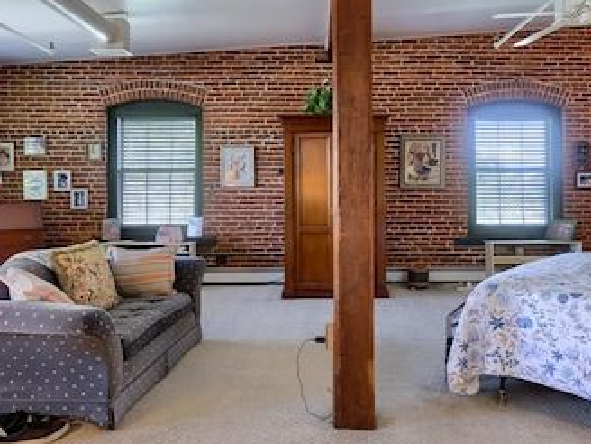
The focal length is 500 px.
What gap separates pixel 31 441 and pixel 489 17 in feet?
18.3

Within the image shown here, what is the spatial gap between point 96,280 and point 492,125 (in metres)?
4.97

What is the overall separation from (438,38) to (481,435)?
503 centimetres

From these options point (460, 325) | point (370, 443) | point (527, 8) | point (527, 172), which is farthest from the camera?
point (527, 172)

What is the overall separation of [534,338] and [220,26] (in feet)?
14.5

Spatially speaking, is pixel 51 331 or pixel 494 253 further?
pixel 494 253

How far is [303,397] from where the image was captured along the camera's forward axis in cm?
292

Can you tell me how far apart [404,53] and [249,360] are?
434 centimetres

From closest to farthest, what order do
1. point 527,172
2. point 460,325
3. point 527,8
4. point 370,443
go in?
point 370,443 → point 460,325 → point 527,8 → point 527,172

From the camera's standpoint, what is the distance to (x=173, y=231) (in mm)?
6144

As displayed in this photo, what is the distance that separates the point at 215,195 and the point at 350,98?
13.8 ft

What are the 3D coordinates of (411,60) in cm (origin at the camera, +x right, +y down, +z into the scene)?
(148, -204, 610)

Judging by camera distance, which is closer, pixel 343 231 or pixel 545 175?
pixel 343 231

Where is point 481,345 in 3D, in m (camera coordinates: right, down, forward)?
(1.06, 0.69, 2.77)

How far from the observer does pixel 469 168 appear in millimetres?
6117

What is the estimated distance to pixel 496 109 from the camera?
20.0 feet

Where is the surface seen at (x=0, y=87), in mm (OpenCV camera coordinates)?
(-3723, -1726, 6511)

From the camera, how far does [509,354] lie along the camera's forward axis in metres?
2.70

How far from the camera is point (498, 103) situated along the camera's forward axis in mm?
6076

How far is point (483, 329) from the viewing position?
2.77 metres

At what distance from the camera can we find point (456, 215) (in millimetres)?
6144

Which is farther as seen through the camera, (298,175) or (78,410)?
(298,175)

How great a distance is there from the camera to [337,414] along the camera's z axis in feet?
8.36
